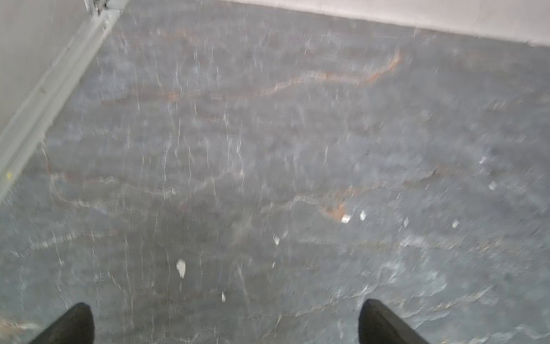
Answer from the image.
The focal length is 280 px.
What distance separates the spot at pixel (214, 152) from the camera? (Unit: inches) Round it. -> 10
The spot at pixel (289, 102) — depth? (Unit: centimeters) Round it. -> 29
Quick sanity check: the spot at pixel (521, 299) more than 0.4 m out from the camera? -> no
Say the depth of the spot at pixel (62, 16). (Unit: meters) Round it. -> 0.31
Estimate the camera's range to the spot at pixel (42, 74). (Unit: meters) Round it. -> 0.30
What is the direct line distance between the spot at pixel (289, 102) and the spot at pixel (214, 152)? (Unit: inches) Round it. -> 4
